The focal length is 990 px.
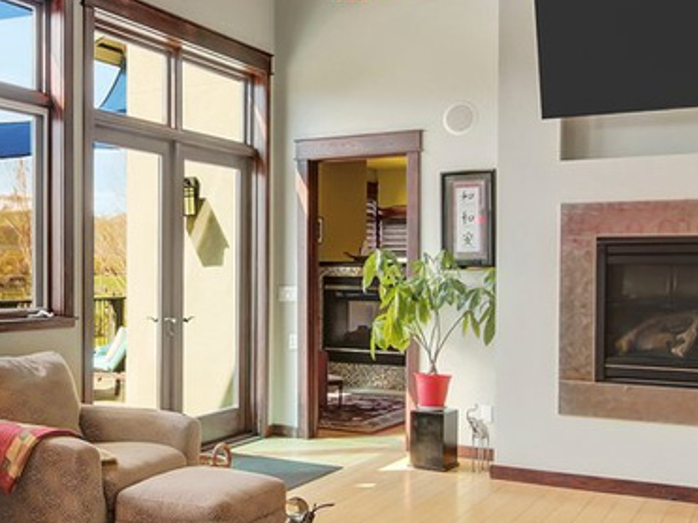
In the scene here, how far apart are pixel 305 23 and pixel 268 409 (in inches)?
118

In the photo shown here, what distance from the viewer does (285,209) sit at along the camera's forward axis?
7.76 meters

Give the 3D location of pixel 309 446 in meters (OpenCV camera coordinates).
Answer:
(-0.31, 1.36, 7.27)

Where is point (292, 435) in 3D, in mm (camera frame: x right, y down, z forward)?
(-458, 1344, 7636)

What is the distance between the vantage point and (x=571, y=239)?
242 inches

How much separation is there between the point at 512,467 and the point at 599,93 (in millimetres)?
2236

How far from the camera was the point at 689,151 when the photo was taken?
238 inches

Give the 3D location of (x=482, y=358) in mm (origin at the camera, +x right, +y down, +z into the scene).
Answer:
(860, 669, 7059)

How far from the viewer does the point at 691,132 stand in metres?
6.07

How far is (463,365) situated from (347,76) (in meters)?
2.30

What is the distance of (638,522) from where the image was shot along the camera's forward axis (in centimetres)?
544

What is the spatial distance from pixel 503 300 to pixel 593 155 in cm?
99

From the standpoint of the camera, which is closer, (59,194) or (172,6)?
(59,194)

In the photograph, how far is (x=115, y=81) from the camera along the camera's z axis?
6145mm

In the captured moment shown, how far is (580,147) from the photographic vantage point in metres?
6.27

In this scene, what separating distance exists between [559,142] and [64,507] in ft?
12.2

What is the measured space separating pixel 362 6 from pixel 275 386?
2.94 meters

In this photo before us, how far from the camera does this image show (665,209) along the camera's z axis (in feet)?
19.6

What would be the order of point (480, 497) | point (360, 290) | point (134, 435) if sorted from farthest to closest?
point (360, 290) → point (480, 497) → point (134, 435)

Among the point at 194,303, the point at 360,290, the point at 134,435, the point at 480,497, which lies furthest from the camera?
the point at 360,290

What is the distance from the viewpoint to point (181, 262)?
6.89m

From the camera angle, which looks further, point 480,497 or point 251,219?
point 251,219

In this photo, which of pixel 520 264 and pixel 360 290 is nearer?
pixel 520 264
